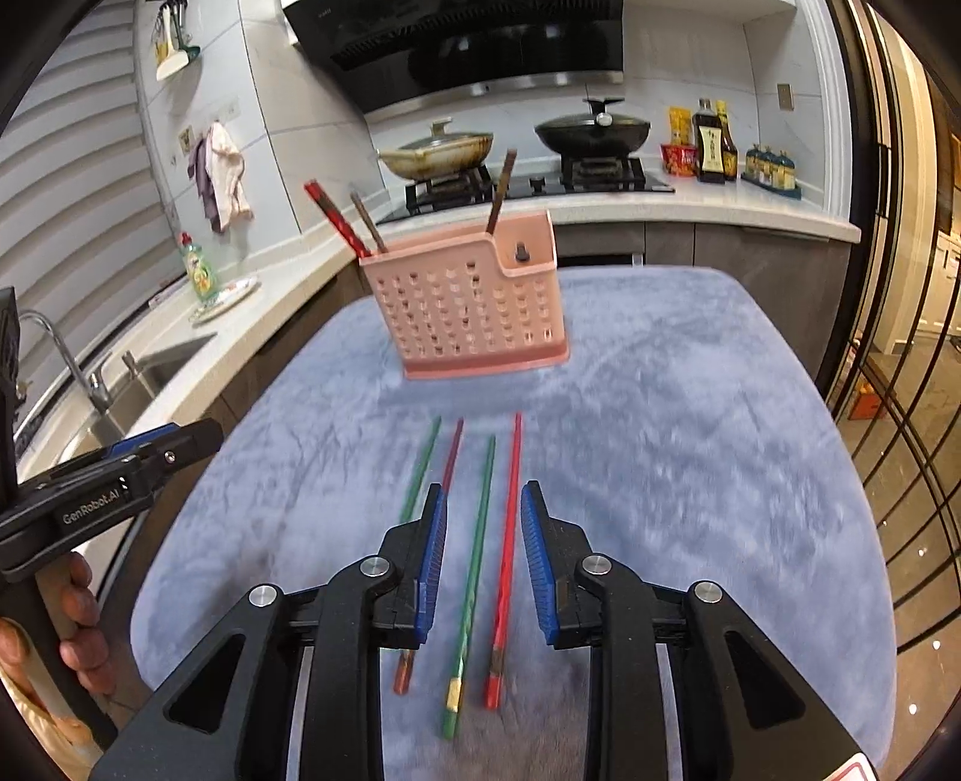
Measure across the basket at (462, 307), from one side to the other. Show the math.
Real span ~ 15.8 cm
Opposite edges: (453, 225), (474, 375)
Span in pixels = sqrt((474 - 453)**2 + (375 - 225)**2) = 151 px
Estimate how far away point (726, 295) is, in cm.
41.4
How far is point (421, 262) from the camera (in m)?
0.32
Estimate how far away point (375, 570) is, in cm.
7.4
